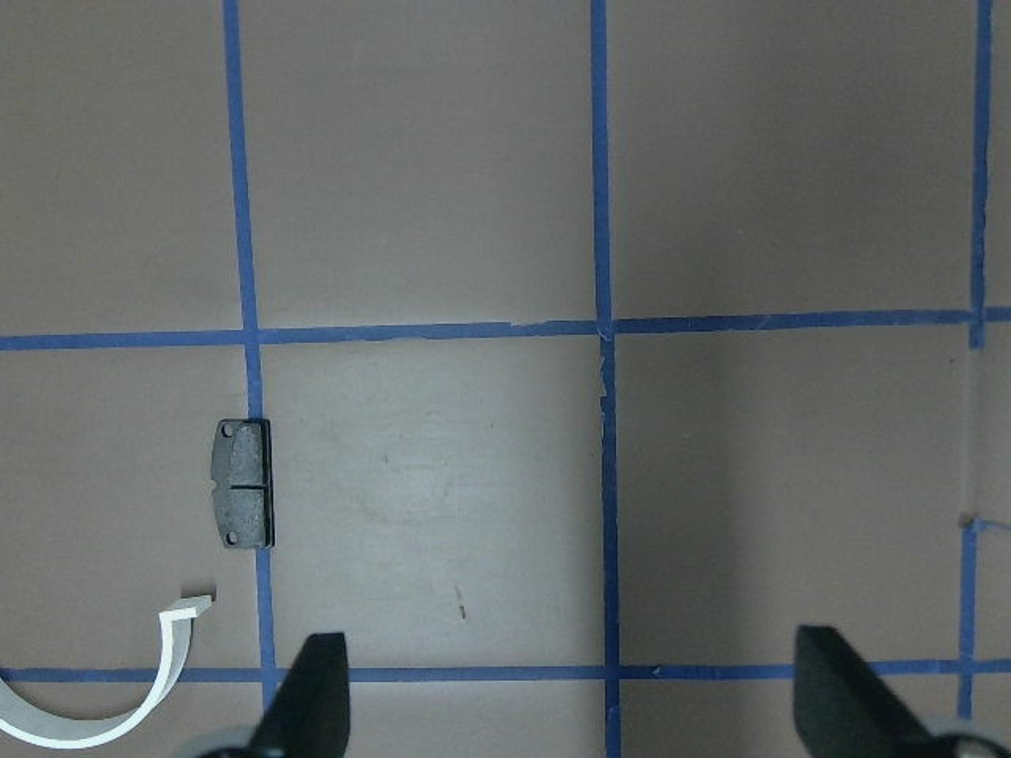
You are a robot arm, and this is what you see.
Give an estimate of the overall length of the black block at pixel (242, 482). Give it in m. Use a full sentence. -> Lengthwise, the black block at pixel (242, 482) comes in at around 0.090 meters.
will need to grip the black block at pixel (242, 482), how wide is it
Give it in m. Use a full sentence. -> The breadth of the black block at pixel (242, 482) is about 0.043 meters.
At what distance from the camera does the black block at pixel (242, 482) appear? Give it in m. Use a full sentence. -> As far as I can tell, the black block at pixel (242, 482) is 0.499 meters from the camera.
